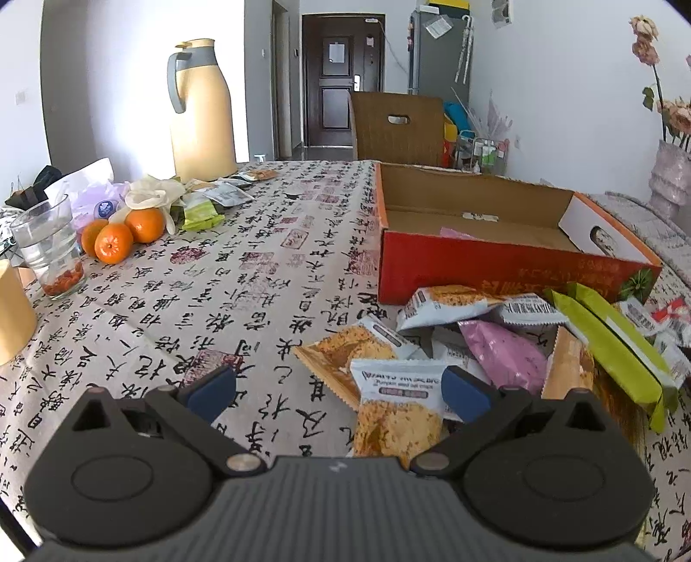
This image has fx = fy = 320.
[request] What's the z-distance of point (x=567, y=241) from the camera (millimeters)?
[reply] 397 mm.
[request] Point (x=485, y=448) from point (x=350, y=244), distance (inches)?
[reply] 12 in.
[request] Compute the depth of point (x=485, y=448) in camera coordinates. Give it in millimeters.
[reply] 64 mm.
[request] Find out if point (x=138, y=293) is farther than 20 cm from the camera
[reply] Yes.
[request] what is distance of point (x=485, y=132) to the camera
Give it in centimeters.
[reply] 216 cm.
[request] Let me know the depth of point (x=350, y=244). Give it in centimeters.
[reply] 37 cm.
